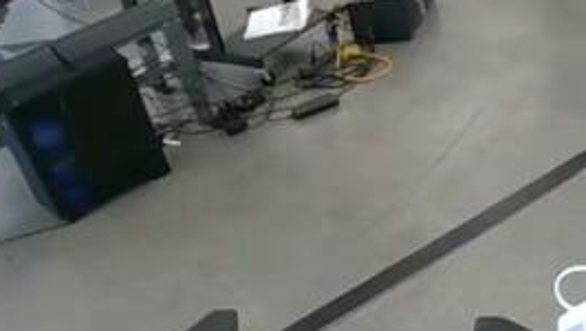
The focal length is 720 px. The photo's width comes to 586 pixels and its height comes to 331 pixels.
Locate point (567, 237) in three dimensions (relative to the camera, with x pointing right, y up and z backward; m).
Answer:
(0.729, -0.192, -1.886)

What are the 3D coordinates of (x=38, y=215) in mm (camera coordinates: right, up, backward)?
(-986, -194, -2755)

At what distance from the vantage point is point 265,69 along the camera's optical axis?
319.0 cm

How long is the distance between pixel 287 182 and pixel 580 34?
1.350 m

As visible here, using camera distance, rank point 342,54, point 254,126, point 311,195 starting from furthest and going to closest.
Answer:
point 342,54, point 254,126, point 311,195

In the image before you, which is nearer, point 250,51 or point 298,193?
point 298,193

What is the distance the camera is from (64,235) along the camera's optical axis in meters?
2.571

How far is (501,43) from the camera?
9.831 feet

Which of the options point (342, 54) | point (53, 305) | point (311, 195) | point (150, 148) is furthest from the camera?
point (342, 54)

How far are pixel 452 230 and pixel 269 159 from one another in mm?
845

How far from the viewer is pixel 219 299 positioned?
2035 mm

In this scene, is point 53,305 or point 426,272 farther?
point 53,305

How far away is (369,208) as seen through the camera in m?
2.229

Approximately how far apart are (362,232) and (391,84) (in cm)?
96.1

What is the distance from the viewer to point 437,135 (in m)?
2.504

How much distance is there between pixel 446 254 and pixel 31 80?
152.7 cm

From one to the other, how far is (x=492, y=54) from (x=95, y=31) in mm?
1561

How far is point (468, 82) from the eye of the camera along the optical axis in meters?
2.767

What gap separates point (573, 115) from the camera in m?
2.377

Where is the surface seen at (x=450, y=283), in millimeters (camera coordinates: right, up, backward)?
(411, -309, -1848)

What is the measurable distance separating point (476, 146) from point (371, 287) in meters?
0.724

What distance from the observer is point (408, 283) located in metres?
1.888

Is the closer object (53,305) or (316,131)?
(53,305)
